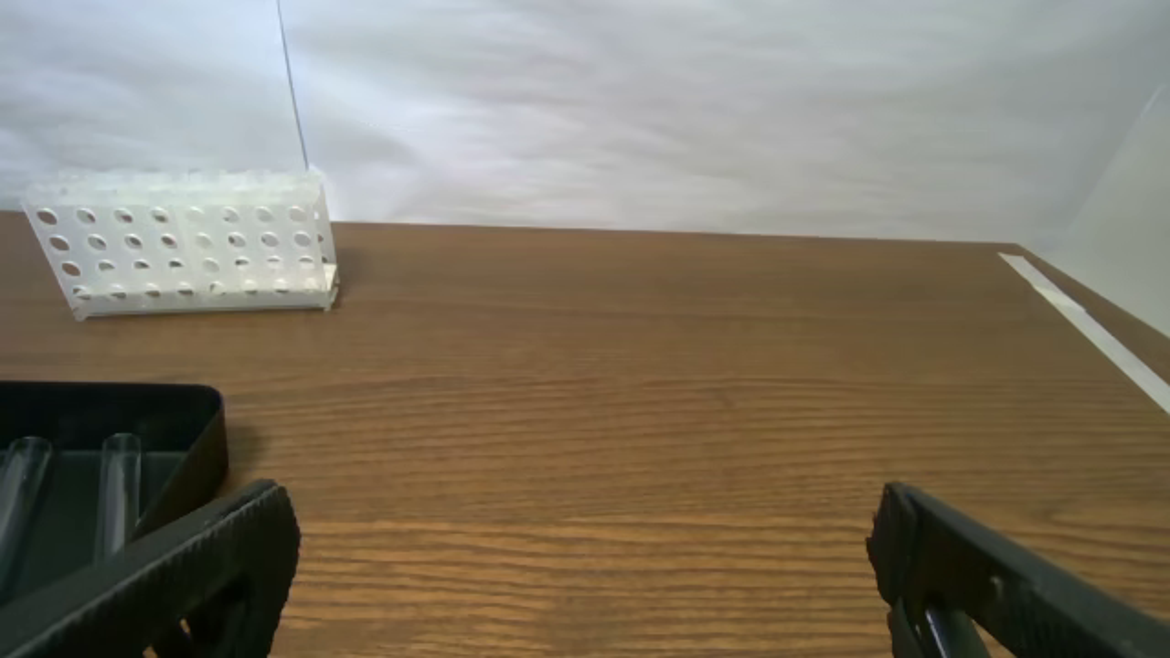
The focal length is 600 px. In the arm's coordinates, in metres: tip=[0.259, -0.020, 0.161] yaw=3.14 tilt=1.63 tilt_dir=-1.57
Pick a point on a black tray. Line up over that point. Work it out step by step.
Black tray: at (70, 412)
Going straight down, the gripper lands: below the picture
Error right in the picture ≈ -0.273 m
Error up in the picture ≈ 0.157 m
Picture right, in the arm's axes = (cos(yaw), sin(yaw)) = (cos(3.14), sin(3.14)) = (-1.000, 0.002)
Picture up, in the arm's axes = (-sin(yaw), cos(yaw)) = (-0.002, -1.000)
Move = error right × picture right + error up × picture up = -0.273 × (-1.000, 0.002) + 0.157 × (-0.002, -1.000) = (0.273, -0.158) m
New position = tip + move = (0.259, -0.020) + (0.273, -0.158) = (0.532, -0.178) m
Distance to move = √(0.273² + (-0.158)²) = 0.315 m
Lined up before moving (within 0.02 m)? 0.315 ≥ 0.02, so no
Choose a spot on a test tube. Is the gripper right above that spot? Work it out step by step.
Test tube: at (119, 446)
Going straight down, the gripper lands: below the picture
Error right in the picture ≈ -0.251 m
Error up in the picture ≈ 0.154 m
Picture right, in the arm's axes = (cos(yaw), sin(yaw)) = (cos(3.14), sin(3.14)) = (-1.000, 0.002)
Picture up, in the arm's axes = (-sin(yaw), cos(yaw)) = (-0.002, -1.000)
Move = error right × picture right + error up × picture up = -0.251 × (-1.000, 0.002) + 0.154 × (-0.002, -1.000) = (0.251, -0.155) m
New position = tip + move = (0.259, -0.020) + (0.251, -0.155) = (0.510, -0.175) m
Distance to move = √(0.251² + (-0.155)²) = 0.295 m
Lined up (within 0.02 m)? 0.295 ≥ 0.02, so no
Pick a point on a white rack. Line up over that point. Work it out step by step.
White rack: at (165, 244)
Going straight down, the gripper lands: below the picture
Error right in the picture ≈ -0.306 m
Error up in the picture ≈ 0.296 m
Picture right, in the arm's axes = (cos(yaw), sin(yaw)) = (cos(3.14), sin(3.14)) = (-1.000, 0.002)
Picture up, in the arm's axes = (-sin(yaw), cos(yaw)) = (-0.002, -1.000)
Move = error right × picture right + error up × picture up = -0.306 × (-1.000, 0.002) + 0.296 × (-0.002, -1.000) = (0.305, -0.297) m
New position = tip + move = (0.259, -0.020) + (0.305, -0.297) = (0.564, -0.317) m
Distance to move = √(0.305² + (-0.297)²) = 0.426 m
Lined up before moving (within 0.02 m)? 0.426 ≥ 0.02, so no
